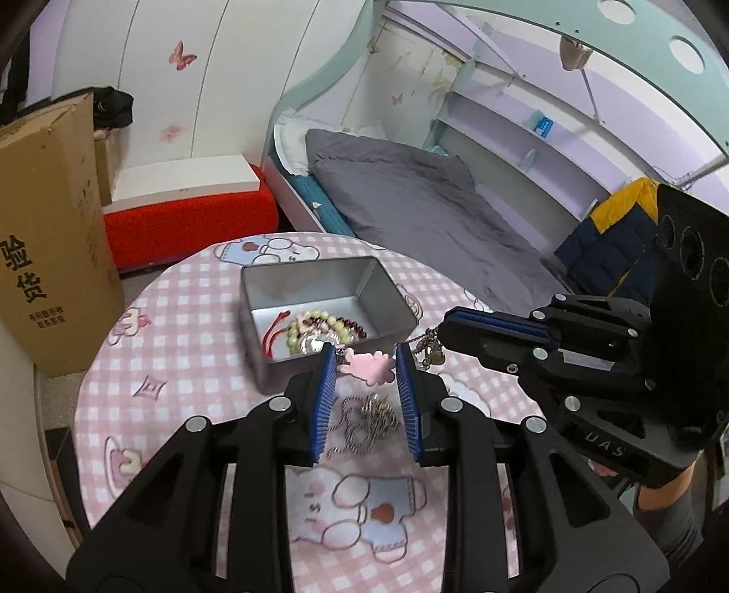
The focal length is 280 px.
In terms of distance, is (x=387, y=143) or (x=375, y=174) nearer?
(x=375, y=174)

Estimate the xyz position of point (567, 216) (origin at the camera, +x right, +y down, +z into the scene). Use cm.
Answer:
(110.7, -35.5, 122.7)

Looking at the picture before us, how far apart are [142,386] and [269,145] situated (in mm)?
1299

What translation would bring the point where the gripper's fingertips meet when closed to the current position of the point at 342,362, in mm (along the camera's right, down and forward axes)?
(-10, 2, -6)

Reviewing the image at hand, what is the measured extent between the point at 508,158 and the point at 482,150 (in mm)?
240

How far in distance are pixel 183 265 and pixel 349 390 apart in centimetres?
22.9

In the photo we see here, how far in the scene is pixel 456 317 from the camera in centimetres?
12.5

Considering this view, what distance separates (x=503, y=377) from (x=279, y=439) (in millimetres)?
343

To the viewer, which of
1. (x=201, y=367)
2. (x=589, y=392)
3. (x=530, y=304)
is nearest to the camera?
(x=589, y=392)

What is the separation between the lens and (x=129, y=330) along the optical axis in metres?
0.195

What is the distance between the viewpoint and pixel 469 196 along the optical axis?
1.416 meters

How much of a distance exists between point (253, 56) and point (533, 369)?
1.369 meters

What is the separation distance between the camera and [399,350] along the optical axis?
4.57 inches

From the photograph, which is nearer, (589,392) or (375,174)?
(589,392)

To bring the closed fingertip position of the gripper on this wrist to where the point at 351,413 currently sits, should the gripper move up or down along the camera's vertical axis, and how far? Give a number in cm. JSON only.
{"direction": "down", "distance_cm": 8.4}

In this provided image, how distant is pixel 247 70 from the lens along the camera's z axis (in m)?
0.892

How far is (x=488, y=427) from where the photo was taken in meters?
0.065

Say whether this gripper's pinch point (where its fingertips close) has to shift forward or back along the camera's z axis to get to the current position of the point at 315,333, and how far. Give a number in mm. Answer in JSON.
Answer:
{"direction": "forward", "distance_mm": 136}

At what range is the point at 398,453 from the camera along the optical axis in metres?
0.218

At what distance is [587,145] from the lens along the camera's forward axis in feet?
3.440

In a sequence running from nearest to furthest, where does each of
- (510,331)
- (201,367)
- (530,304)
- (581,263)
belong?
(510,331) → (201,367) → (530,304) → (581,263)

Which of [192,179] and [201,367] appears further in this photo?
[192,179]

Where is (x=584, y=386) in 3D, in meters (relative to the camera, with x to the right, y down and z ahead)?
(0.084, 0.040, 0.078)

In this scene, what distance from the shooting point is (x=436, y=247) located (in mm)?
921

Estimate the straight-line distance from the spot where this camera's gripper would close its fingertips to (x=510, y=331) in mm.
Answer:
68

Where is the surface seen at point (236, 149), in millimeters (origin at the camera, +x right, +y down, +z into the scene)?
(-632, -641, 1169)

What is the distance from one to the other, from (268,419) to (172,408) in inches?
6.96
